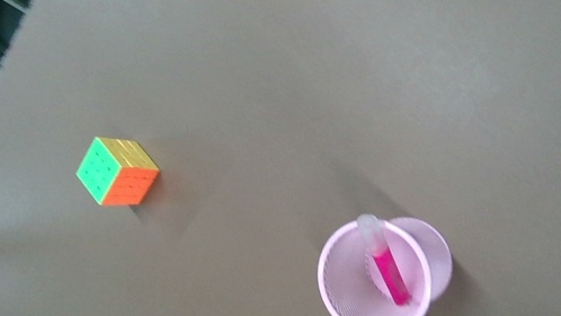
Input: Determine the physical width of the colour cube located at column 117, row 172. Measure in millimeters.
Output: I'd put it at 85 mm.
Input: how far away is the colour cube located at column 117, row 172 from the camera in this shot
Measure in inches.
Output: Around 19.9 in.
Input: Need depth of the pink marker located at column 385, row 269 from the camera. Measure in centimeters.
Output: Estimated at 35.3 cm.
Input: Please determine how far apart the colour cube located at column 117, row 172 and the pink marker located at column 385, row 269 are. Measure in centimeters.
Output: Looks like 33.6 cm.
